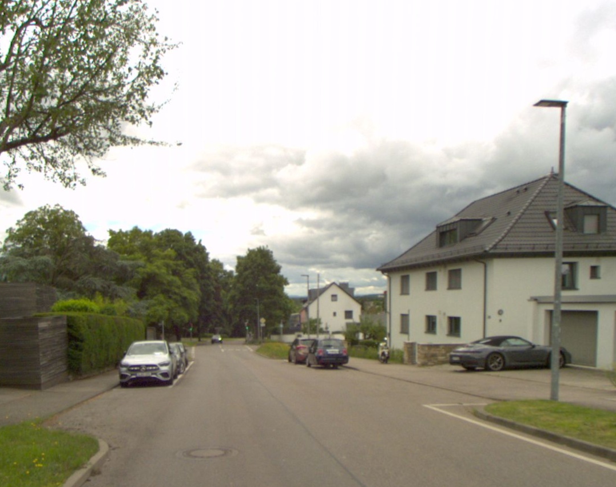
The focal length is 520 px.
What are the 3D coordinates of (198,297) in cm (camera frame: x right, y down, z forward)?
(-1517, 709, 6884)

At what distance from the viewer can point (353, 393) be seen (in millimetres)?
15725

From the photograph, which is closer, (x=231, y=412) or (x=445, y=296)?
(x=231, y=412)

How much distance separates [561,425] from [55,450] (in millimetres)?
8388

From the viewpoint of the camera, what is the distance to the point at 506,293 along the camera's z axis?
28.7 metres

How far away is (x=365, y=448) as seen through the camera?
7.97m

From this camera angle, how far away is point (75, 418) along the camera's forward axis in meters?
10.4

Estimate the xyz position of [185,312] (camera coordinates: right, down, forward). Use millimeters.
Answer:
(-16277, 8726, 65766)

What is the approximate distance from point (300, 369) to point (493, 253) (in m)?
11.4

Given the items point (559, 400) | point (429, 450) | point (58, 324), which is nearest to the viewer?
point (429, 450)

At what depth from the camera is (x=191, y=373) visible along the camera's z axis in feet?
76.8

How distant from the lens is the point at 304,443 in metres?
8.35

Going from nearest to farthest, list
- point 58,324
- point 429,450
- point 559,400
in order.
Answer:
point 429,450 → point 559,400 → point 58,324

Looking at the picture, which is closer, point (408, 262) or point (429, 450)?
point (429, 450)

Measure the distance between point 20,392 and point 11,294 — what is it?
12.5 metres

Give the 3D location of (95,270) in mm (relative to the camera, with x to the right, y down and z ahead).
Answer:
(-17408, 2067, 40535)

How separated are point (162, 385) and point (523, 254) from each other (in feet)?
63.9

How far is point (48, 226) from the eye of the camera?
58484 mm

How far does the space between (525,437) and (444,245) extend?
93.4 feet

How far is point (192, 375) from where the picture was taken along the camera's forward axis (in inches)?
881

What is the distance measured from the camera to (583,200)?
32771 millimetres

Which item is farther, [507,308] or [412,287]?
[412,287]

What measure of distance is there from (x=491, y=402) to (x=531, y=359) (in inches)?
313
